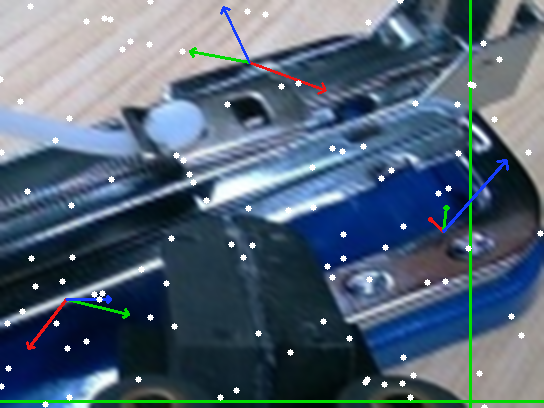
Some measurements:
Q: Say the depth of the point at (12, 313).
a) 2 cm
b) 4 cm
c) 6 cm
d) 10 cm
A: d) 10 cm
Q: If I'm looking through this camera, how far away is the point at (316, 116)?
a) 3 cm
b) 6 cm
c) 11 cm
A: c) 11 cm
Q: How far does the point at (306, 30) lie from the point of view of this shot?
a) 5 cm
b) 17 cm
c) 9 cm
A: b) 17 cm
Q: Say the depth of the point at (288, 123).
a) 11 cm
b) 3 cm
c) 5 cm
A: a) 11 cm
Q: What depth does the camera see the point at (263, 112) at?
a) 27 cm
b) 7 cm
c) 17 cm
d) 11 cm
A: d) 11 cm
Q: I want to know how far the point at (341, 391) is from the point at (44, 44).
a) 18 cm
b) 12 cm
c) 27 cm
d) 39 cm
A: b) 12 cm
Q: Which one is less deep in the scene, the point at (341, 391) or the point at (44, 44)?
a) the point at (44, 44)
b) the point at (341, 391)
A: b) the point at (341, 391)
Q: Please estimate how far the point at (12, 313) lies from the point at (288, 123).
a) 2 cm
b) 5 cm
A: b) 5 cm
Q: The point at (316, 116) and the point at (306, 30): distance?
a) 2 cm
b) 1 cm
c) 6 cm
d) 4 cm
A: c) 6 cm
